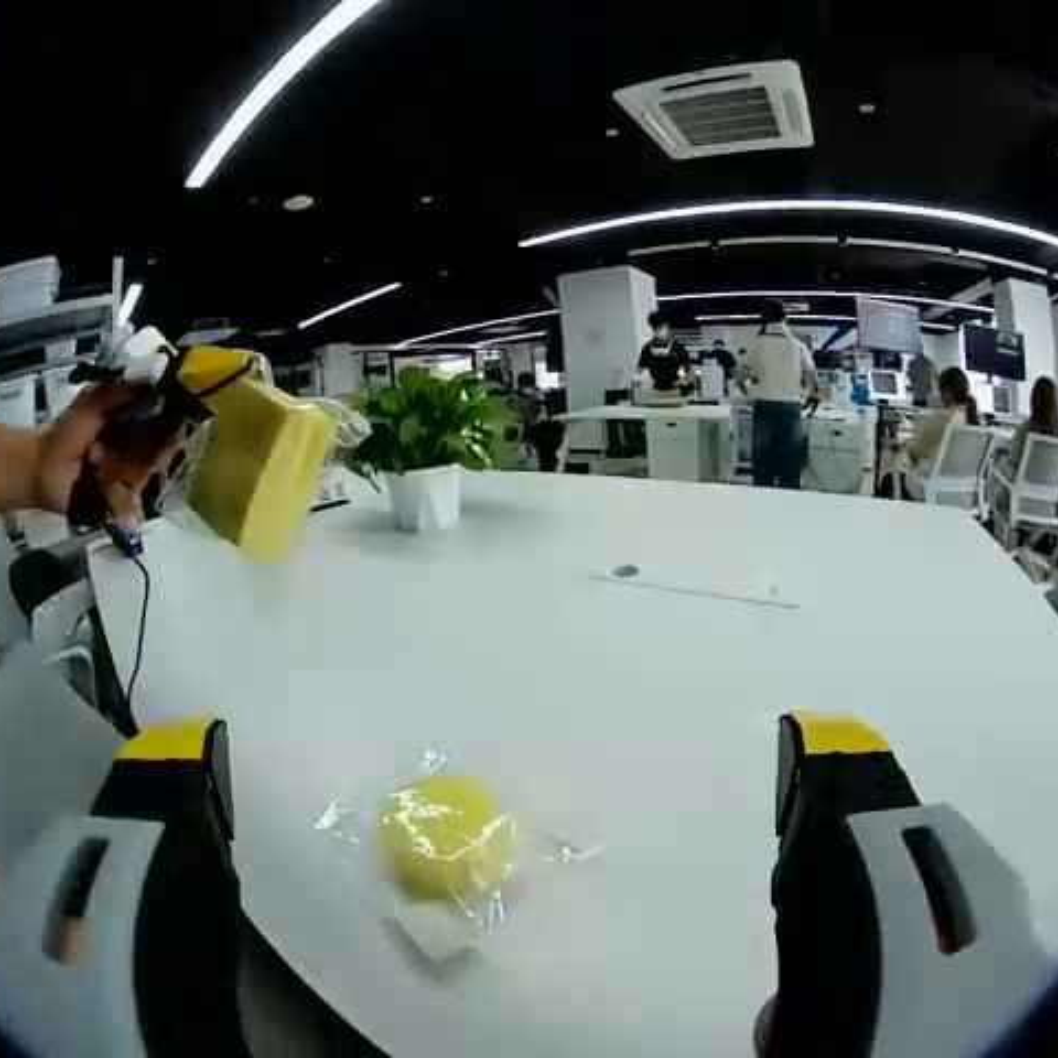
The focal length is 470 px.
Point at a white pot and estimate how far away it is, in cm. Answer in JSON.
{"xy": [424, 494], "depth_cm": 89.6}
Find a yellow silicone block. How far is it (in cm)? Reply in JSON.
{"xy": [267, 446], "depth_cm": 20.9}
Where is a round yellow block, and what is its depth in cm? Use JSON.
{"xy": [444, 827], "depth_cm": 22.3}
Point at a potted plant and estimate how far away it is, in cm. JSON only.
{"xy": [439, 428], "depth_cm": 85.0}
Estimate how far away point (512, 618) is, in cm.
54.8
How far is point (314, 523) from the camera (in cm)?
108.5
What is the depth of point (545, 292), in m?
5.641
